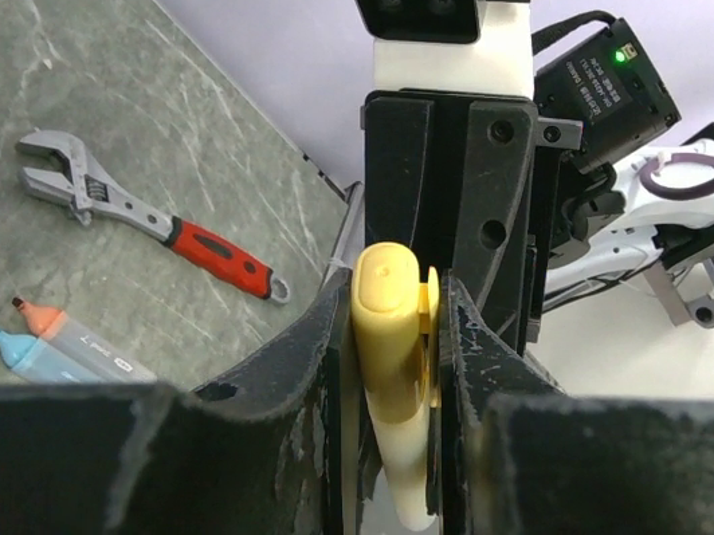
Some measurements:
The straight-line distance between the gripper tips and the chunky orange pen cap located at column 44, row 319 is 31 centimeters.
